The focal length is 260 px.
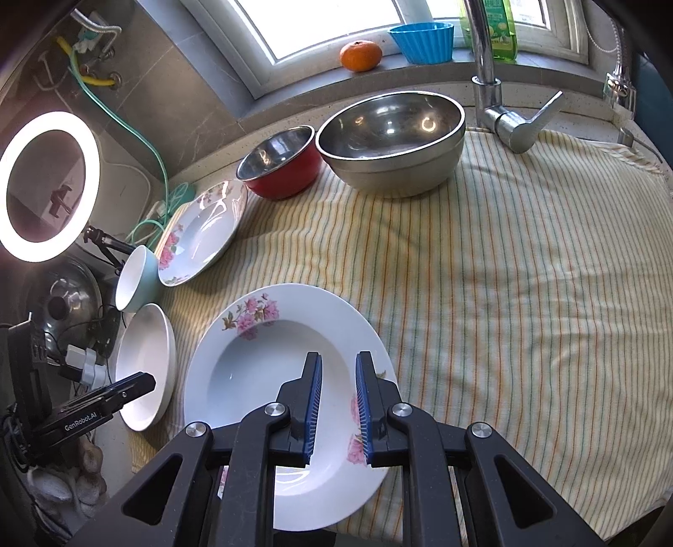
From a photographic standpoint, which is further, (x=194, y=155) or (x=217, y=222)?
(x=194, y=155)

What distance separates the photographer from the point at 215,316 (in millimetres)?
273

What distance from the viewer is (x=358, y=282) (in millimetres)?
217

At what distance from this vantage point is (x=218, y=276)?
0.294 metres

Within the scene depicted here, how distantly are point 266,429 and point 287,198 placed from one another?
0.947ft

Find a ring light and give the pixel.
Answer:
[46,185]

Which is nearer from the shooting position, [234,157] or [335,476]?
[335,476]

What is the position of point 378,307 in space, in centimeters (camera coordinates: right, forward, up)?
(3.2, 20.3, -1.1)

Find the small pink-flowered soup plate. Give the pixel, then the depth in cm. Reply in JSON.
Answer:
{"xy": [261, 370], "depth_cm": 21.5}

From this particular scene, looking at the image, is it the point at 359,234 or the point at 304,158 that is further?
the point at 304,158

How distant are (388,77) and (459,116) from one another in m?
0.248

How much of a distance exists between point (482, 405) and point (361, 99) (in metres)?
0.463

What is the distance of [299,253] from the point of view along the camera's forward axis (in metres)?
0.256

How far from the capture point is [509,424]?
131 mm

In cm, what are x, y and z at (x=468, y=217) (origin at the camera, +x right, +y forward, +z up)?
(11.5, 20.4, 6.7)

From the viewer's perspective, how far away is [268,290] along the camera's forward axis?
219mm

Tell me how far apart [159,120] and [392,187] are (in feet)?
1.897

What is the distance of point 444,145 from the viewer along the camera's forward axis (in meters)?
0.161

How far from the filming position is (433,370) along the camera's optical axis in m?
0.169
